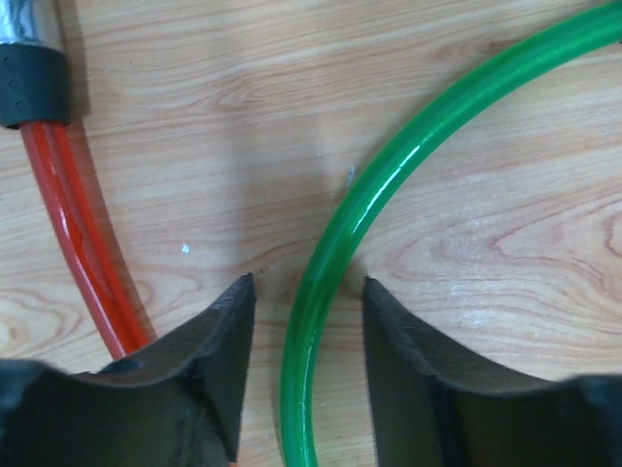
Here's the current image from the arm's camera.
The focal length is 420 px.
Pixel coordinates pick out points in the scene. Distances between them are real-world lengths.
line length the spot at pixel <215, 425> to the spot at pixel <10, 55>	11.9 cm.
more remote of the spot at pixel <215, 425> and the spot at pixel <590, 248>	The spot at pixel <590, 248>.
distance from camera to the spot at pixel <398, 141>	13.5 cm.
